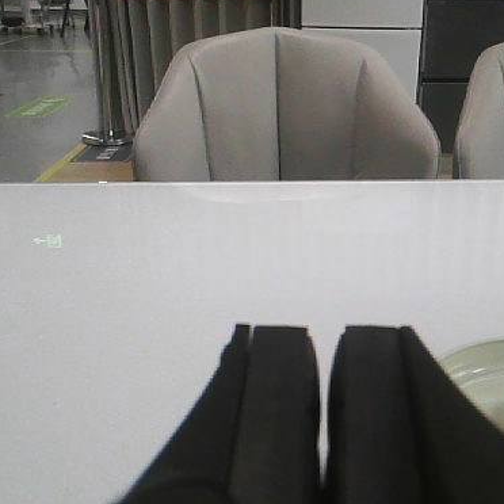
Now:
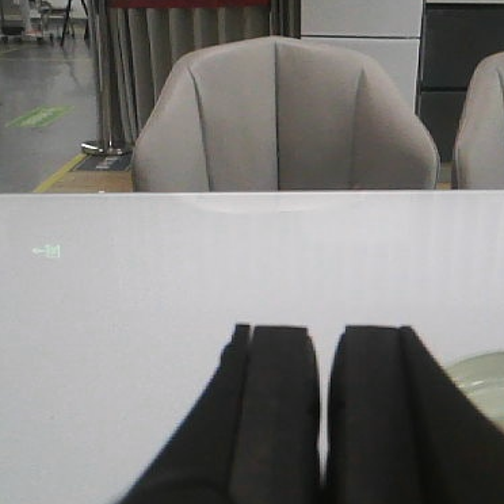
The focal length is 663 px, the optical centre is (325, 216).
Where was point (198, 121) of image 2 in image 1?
[199, 111]
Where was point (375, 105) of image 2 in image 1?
[377, 95]
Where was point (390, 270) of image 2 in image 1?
[392, 259]
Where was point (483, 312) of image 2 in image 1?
[484, 300]
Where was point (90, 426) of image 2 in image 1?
[92, 412]
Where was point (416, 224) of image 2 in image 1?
[418, 213]
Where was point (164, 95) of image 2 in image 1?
[165, 85]
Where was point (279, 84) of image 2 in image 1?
[280, 74]
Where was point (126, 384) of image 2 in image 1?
[128, 371]
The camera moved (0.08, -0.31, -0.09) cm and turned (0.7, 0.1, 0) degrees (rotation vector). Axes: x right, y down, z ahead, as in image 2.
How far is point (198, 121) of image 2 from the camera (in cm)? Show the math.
Match in image 1: (199, 111)
Lens distortion: small
Without the rotation = (199, 111) rotated by (-0.7, -0.1, 0) degrees = (198, 119)
Parallax in y = 119 - 121 = -2 px, too small to triangulate
Estimated depth: about 108.7 cm
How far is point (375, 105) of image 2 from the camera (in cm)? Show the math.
Match in image 1: (377, 95)
Lens distortion: small
Without the rotation = (377, 95) rotated by (-0.7, -0.1, 0) degrees = (376, 103)
Parallax in y = 103 - 105 = -2 px, too small to triangulate
Estimated depth: about 111.1 cm
